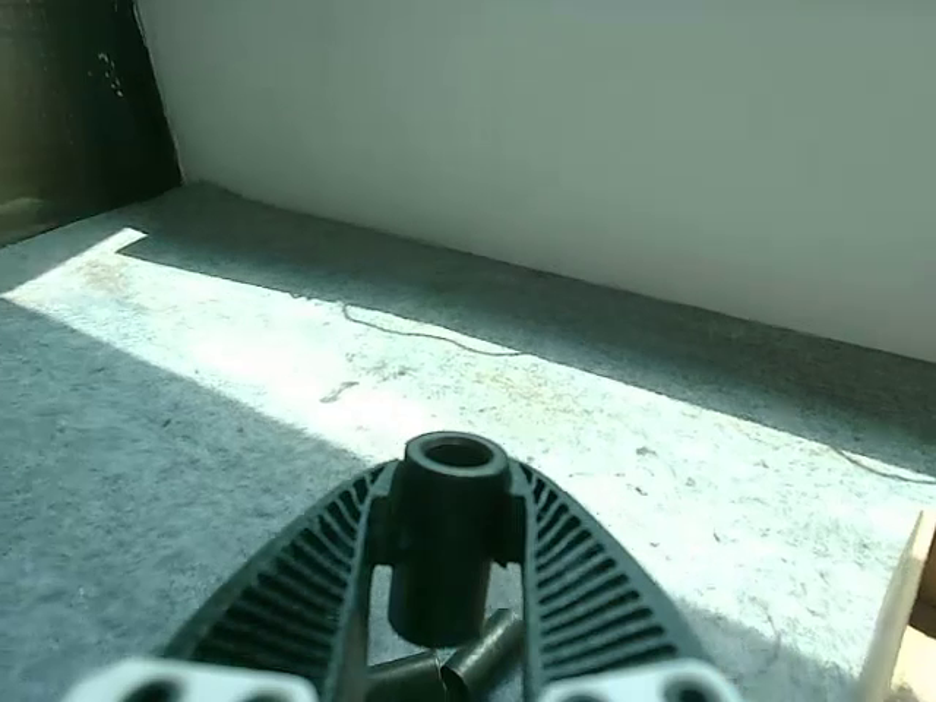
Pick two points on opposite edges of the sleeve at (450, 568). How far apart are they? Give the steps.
True size ≈ 3.9 cm
Edges: (444, 646), (463, 433)
Apparent size = √((463 − 444)² + (646 − 433)²) = 214 px
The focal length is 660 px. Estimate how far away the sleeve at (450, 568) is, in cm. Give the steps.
Distance = focal length × true size ÷ apparent size = 660 × 3.9 ÷ 214 = 12.0 cm
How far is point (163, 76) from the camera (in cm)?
68.0
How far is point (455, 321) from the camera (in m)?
0.482
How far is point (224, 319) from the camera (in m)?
0.486
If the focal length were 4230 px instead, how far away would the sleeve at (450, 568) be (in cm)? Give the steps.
Distance = focal length × true size ÷ apparent size = 4230 × 3.9 ÷ 214 = 77.1 cm
